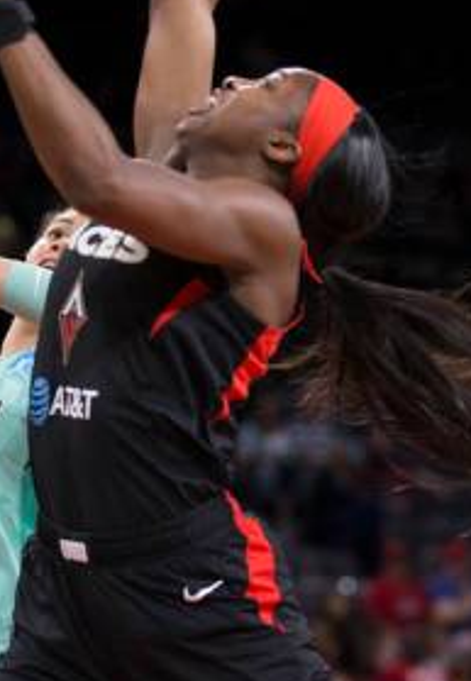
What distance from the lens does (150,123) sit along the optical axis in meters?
5.68

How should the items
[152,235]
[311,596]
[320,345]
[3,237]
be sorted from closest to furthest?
[152,235] < [320,345] < [311,596] < [3,237]

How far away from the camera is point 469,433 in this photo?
231 inches

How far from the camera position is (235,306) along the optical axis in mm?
5071

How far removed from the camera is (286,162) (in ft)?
16.8

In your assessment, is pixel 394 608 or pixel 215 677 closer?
pixel 215 677

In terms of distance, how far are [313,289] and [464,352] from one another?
43cm

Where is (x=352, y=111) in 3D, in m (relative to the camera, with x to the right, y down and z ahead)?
(0.25, -0.49, 5.23)

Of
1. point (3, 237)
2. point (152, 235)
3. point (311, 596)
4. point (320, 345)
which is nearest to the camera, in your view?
point (152, 235)

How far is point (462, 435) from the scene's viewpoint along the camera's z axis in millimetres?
5862

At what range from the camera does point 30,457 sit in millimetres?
5300

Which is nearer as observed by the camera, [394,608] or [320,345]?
[320,345]

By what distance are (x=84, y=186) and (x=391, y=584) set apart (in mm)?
11785

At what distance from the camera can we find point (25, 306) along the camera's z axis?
584 cm

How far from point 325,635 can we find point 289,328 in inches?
377

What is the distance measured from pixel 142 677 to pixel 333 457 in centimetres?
1358

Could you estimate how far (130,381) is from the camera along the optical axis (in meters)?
5.06

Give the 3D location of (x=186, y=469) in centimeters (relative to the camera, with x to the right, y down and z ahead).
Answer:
(-10, 27, 510)

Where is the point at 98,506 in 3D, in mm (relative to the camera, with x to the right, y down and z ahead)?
(-281, 340, 5079)

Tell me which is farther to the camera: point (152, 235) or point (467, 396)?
point (467, 396)

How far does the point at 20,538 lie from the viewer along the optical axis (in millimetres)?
5970

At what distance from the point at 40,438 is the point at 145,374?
0.28 m

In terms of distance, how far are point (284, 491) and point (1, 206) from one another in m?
4.78
